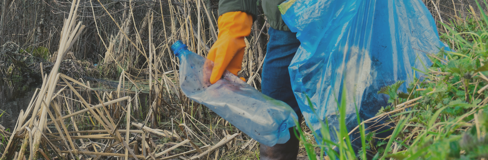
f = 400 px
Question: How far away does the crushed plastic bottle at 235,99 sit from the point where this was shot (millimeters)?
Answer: 895

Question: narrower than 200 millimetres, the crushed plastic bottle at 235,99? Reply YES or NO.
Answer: YES

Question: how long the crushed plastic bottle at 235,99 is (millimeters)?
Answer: 332

